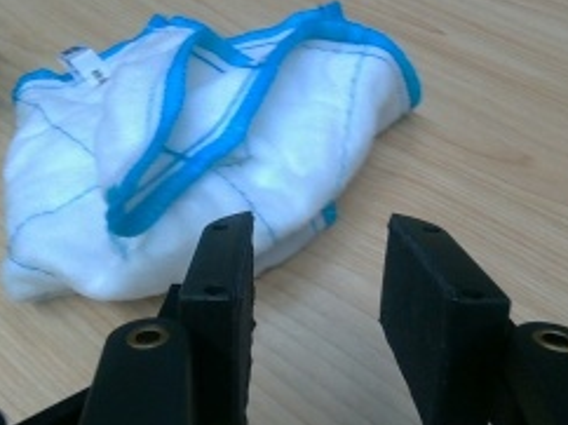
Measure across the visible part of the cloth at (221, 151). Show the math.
Actual span ~ 13.7 cm
Endpoints: (5, 167), (372, 141)
Span in pixels = sqrt((372 - 5)**2 + (167 - 141)**2) = 368 px
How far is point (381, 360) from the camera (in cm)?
16.7
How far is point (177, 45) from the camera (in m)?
0.180
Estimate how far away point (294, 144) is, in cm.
18.0
